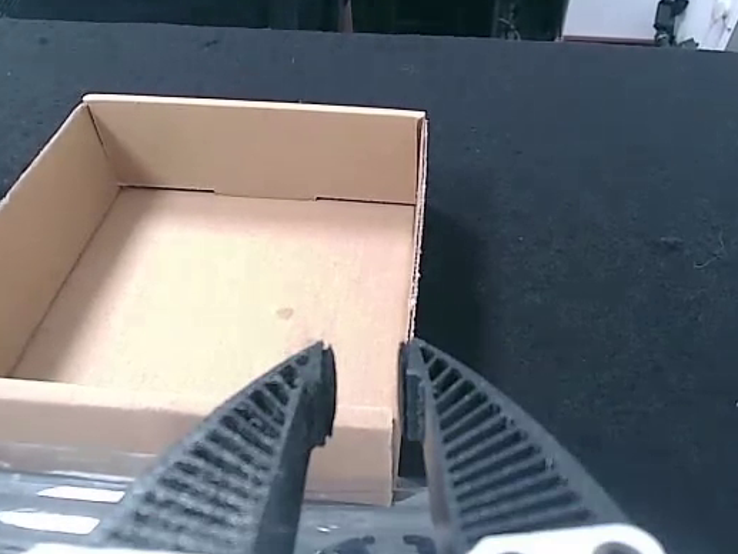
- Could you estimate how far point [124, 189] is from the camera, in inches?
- The depth is 13.5 inches.
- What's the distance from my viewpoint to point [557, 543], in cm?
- Looks like 8.0 centimetres.
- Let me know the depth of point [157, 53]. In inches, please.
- Close to 16.2 inches.
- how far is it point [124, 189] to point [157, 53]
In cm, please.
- About 11.6 centimetres, straight-line.
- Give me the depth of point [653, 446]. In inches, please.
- 8.9 inches or so.
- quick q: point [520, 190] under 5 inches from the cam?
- no
